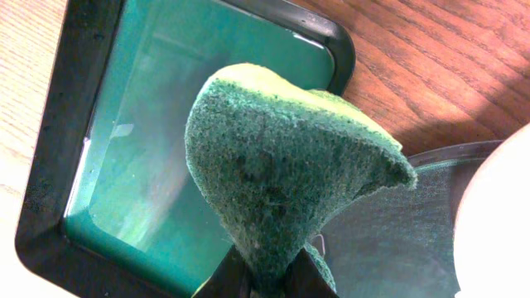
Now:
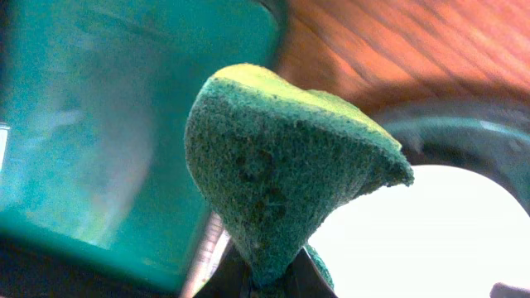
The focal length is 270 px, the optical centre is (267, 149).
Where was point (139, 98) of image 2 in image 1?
hidden
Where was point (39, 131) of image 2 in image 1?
[115, 145]
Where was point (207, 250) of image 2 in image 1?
hidden
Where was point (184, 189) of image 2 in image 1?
hidden
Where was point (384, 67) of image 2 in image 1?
[439, 105]
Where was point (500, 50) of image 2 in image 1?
out of view
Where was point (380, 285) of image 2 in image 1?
out of view
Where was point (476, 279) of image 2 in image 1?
out of view
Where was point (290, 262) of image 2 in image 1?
on the gripper
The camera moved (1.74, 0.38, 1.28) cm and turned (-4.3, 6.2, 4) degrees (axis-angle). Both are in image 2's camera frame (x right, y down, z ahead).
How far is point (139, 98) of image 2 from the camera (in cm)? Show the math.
Same point in image 1: hidden, so can't triangulate
Depth ≈ 19.5 cm
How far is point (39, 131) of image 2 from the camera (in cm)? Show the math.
Same point in image 1: (115, 145)
Lens distortion: small
Corrected for the turn = (115, 145) rotated by (4.3, -6.2, -4) degrees = (73, 136)
Disparity in x = 73 - 39 = 34 px
Pixels from centre = 73 - 267 = -194 px
Depth = (focal length · move right - pixels from centre · move ahead) / disparity = (270 · 1.74 - (-194) · 1.28) / 34 = (469.8 - (-248.32)) / 34 = 718.12 / 34 = 21.1 cm
